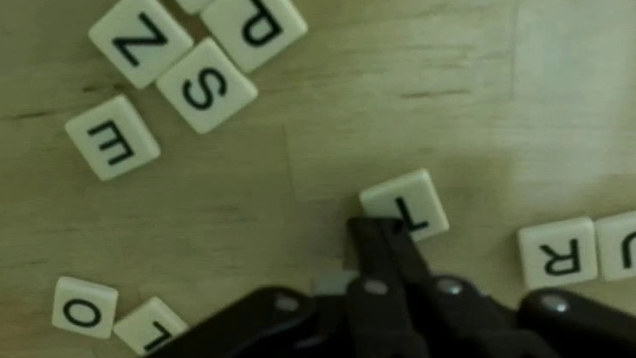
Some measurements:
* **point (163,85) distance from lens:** 15.4 centimeters.
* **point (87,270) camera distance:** 18.5 centimeters.
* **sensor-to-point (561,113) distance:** 16.1 centimeters.
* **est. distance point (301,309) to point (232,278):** 7.2 centimeters.
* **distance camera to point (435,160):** 16.7 centimeters.
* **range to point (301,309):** 11.8 centimeters.
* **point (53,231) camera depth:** 17.9 centimeters.
